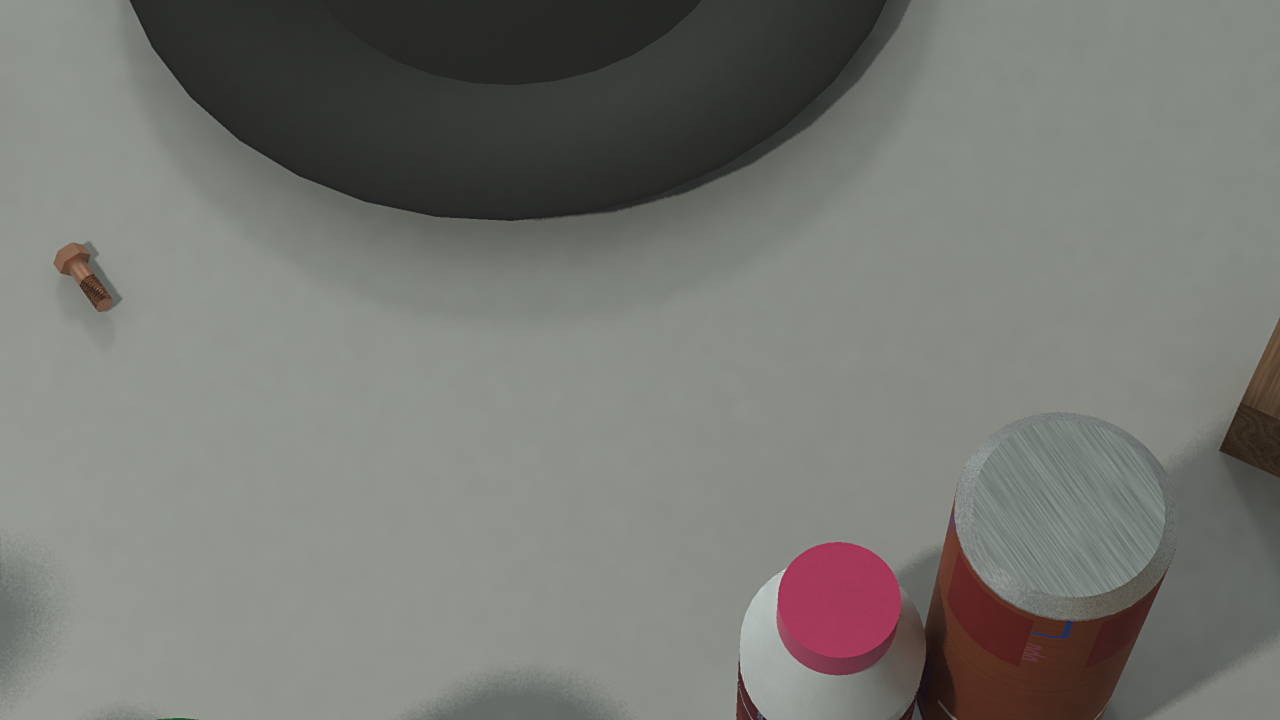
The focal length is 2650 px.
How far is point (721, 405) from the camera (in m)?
0.784
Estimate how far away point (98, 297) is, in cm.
79.5
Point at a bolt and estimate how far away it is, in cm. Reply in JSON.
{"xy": [82, 274], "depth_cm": 79.8}
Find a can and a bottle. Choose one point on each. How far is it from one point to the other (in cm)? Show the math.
Can: pixel (1046, 572), depth ≈ 61.7 cm
Bottle: pixel (831, 641), depth ≈ 64.0 cm
Offset in the image plane ≈ 5.2 cm
Depth offset = 64.0 - 61.7 = 2.3 cm
Distance = √(offset in the image plane² + depth offset²) = √(5.2² + 2.3²) = 5.7 cm
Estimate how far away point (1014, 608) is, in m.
0.619
